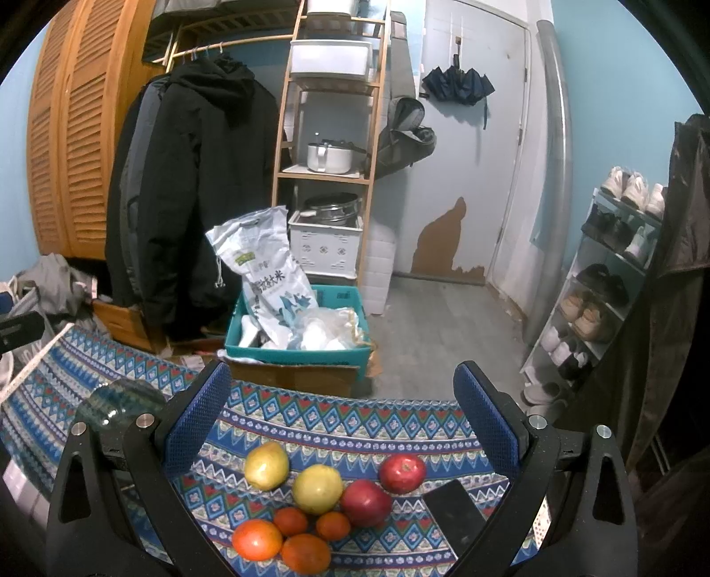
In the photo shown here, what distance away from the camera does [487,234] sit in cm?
163.3

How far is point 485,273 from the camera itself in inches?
69.97

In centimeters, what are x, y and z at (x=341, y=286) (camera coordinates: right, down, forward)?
(-0.4, -0.1, 85.3)

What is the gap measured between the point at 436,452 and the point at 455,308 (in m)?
1.24

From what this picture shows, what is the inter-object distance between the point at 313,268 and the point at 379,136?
0.48 meters

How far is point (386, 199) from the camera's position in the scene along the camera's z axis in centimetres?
110.1

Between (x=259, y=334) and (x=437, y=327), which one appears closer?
(x=259, y=334)

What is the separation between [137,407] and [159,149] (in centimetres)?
59.3

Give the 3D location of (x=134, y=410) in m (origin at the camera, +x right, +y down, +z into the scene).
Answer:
(-0.400, 0.237, 0.371)

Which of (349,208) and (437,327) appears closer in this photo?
(349,208)

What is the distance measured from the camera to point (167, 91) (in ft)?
1.57

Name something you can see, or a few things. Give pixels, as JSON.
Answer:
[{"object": "black phone", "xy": [452, 517]}]

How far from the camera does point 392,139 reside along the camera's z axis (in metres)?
0.75

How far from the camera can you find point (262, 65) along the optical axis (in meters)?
0.81

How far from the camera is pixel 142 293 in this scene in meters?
0.62

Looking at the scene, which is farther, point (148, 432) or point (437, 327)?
point (437, 327)

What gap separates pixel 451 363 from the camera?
3.682 ft

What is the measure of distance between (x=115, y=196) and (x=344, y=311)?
73.6 cm
